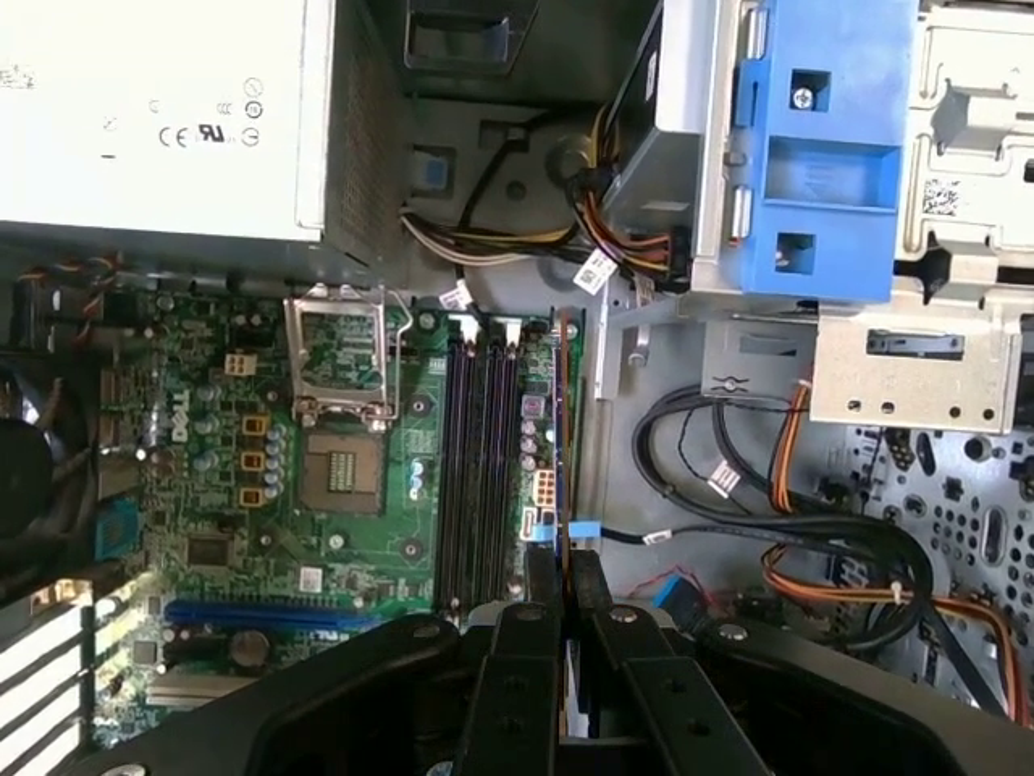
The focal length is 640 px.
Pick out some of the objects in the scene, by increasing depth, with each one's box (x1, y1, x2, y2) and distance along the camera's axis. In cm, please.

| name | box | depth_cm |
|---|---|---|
| white power supply | [0, 0, 406, 265] | 17.8 |
| black cooling fan | [0, 351, 99, 605] | 24.9 |
| orange wire bundle | [18, 255, 121, 346] | 26.7 |
| black cable bundle | [632, 386, 934, 650] | 28.6 |
| orange wire bundle | [769, 380, 811, 514] | 30.1 |
| orange wire bundle | [580, 105, 670, 270] | 30.4 |
| green motherboard | [92, 291, 561, 747] | 33.1 |

